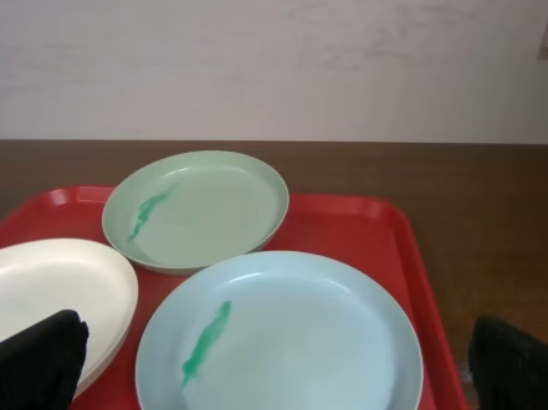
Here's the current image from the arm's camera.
- forward gap from the fingertips along the approach axis to the plate seen at (280,333): 15 centimetres
- Image up/down needed from the gripper's centerline for the plate seen at (280,333): Down
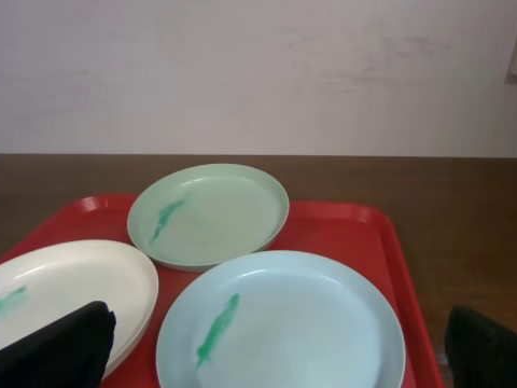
- forward gap from the fingertips along the approach axis to the plate seen at (281,322): 15 centimetres
- Image up/down needed from the gripper's centerline for the plate seen at (281,322): Down
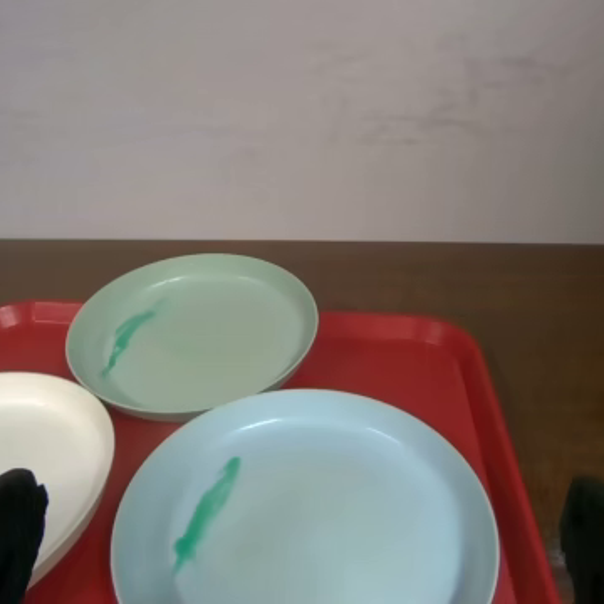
- forward gap from the fingertips along the approach axis to the plate seen at (306,502): 15 centimetres
- Image up/down needed from the gripper's centerline for the plate seen at (306,502): Down
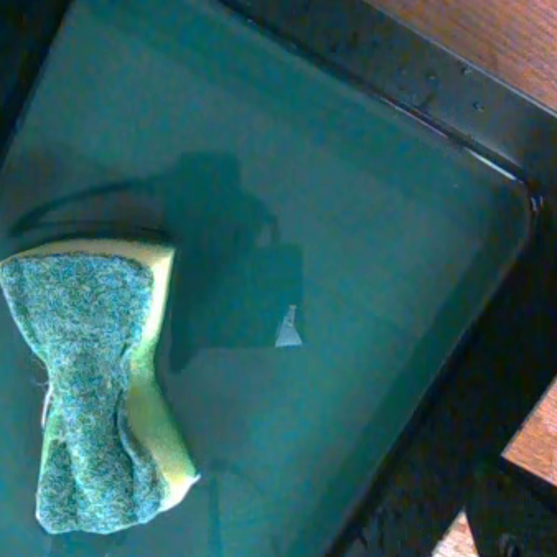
- forward gap from the fingertips along the approach axis to the sponge: 7 centimetres
